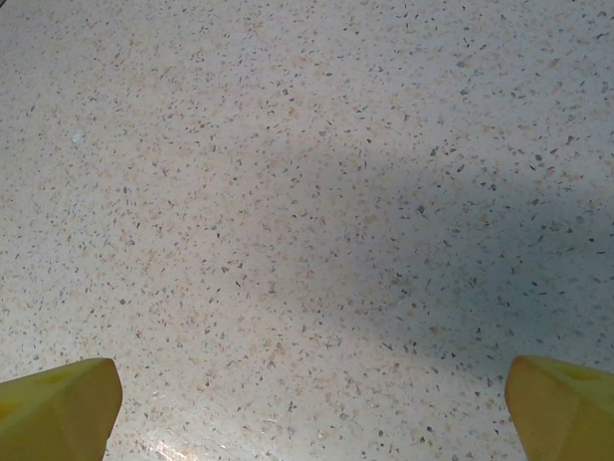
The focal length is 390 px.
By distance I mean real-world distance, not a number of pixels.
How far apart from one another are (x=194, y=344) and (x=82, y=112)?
0.669 ft

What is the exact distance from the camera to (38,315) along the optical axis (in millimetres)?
252

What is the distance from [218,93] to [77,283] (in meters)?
0.15

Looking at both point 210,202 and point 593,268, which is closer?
point 593,268

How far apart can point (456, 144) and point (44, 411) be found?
0.634ft

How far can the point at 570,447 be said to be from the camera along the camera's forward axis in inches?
2.84

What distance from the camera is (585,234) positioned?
16.9 cm

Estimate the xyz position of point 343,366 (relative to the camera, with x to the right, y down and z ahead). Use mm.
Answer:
(18, 65, 185)

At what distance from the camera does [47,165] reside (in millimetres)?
289

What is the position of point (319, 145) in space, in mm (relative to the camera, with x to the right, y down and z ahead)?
(7, -48, 221)

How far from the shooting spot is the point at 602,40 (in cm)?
18.9

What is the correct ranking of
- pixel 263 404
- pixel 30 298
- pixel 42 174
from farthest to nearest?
pixel 42 174 > pixel 30 298 > pixel 263 404

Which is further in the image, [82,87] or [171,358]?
[82,87]

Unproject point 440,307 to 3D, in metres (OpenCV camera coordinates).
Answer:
(0.061, 0.035, 0.179)

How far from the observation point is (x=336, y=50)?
236 mm

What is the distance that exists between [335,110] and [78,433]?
0.19 meters

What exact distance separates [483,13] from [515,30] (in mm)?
21

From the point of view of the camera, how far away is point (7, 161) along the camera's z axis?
1.000ft

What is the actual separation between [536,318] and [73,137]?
1.044 feet

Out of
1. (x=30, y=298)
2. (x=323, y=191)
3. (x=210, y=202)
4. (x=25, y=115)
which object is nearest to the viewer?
(x=323, y=191)

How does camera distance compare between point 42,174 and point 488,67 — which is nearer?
point 488,67

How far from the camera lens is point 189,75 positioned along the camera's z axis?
10.57 inches

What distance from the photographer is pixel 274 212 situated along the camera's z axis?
0.718ft
